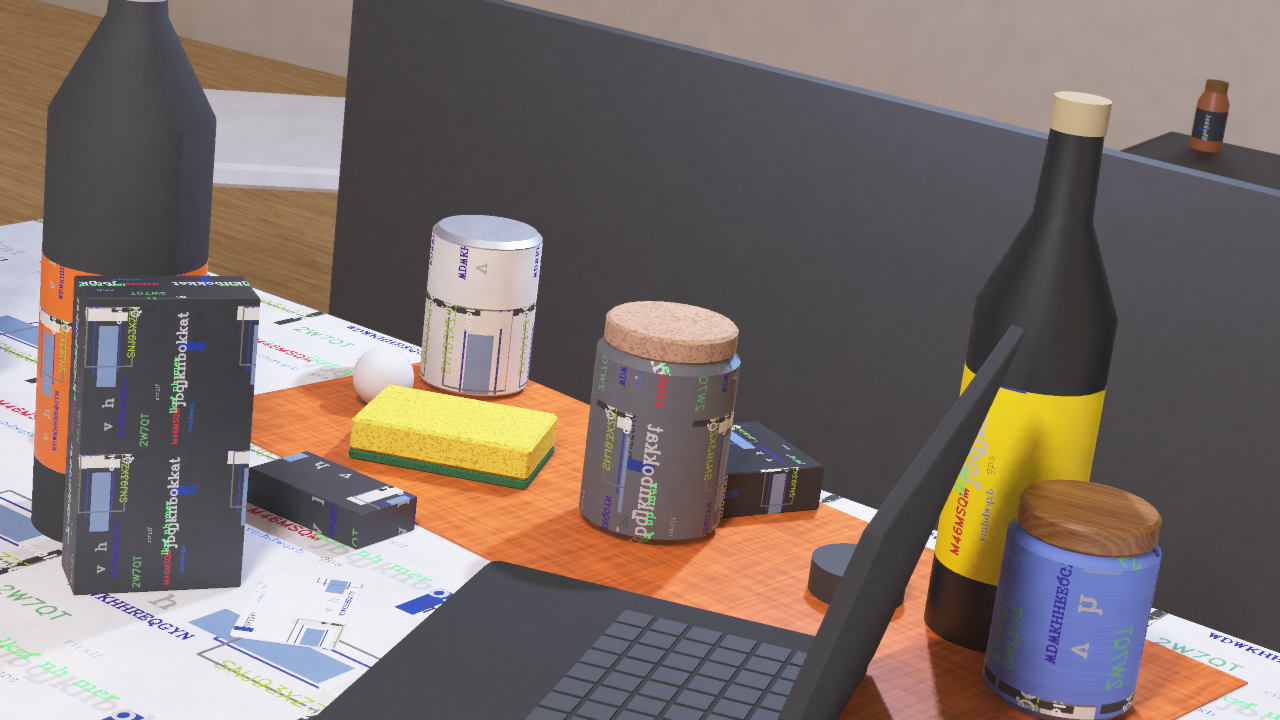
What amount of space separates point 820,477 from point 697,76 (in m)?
0.556

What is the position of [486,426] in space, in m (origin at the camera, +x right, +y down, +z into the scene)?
(-0.095, 0.041, 1.476)

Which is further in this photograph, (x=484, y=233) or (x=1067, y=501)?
(x=484, y=233)

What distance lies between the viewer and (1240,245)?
5.530 ft

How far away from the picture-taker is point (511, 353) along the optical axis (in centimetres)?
160.0

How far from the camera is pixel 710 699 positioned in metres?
1.177

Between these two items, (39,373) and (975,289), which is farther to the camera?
(975,289)

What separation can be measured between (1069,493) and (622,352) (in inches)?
10.90

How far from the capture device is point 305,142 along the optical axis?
3023mm

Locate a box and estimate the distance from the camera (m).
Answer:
[331, 499], 1.350 m

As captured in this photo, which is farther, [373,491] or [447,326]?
[447,326]

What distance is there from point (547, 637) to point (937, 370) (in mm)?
696

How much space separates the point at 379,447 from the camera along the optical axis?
4.808 ft

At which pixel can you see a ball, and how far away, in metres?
(381, 371), 1.545 metres

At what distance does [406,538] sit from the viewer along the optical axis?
4.478 feet

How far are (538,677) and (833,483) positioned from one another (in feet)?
2.550

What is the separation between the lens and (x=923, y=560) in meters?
1.420

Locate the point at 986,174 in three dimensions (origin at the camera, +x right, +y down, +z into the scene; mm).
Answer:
(259, -139, 1795)

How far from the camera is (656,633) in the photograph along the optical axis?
1.245 metres
